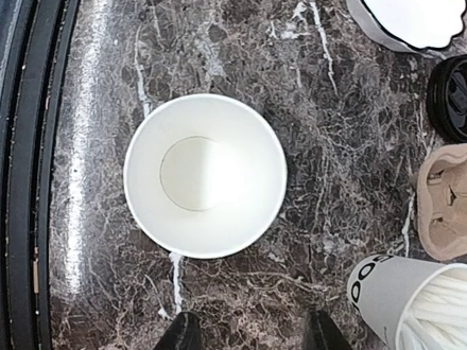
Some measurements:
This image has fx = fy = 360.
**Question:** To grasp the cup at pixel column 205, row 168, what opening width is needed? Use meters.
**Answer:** around 0.087 m

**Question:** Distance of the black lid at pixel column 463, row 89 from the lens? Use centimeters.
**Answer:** around 33.8 cm

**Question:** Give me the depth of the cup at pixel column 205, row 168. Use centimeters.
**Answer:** around 29.8 cm

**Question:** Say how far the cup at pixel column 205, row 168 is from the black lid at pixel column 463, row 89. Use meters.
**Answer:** around 0.276 m

